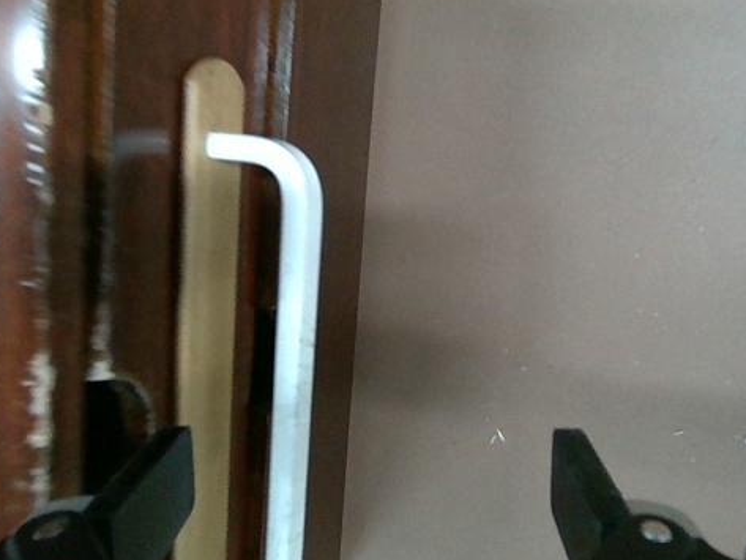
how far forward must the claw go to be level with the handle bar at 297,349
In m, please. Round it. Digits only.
0.01
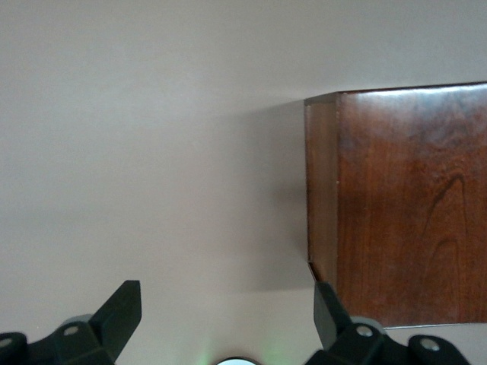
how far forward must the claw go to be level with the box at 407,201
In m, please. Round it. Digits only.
0.23
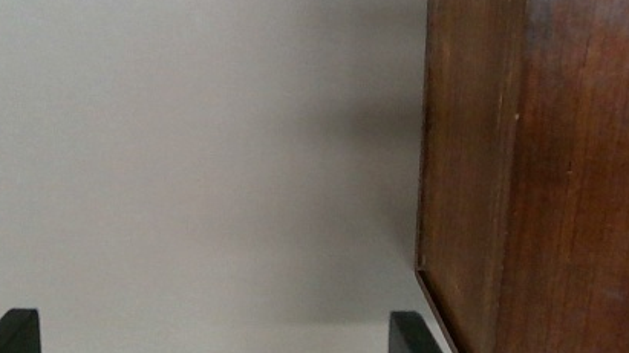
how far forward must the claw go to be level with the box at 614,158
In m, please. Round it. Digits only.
0.21
